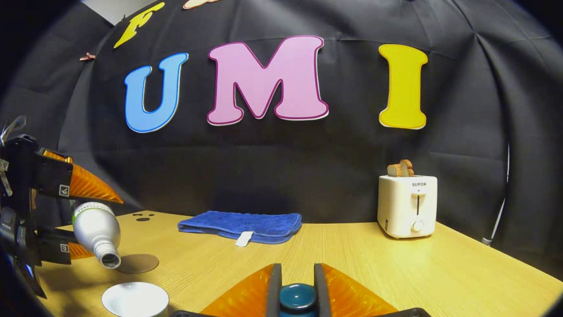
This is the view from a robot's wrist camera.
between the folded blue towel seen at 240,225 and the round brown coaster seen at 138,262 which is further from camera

Probably the folded blue towel.

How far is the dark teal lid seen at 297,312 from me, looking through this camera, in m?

About 0.078 metres.

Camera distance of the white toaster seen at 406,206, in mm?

Maybe 398 millimetres.

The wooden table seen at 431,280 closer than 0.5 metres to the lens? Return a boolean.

True

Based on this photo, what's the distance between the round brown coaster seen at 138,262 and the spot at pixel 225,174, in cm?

I get 43.2 centimetres.

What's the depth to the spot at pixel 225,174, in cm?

67.8 centimetres, roughly.

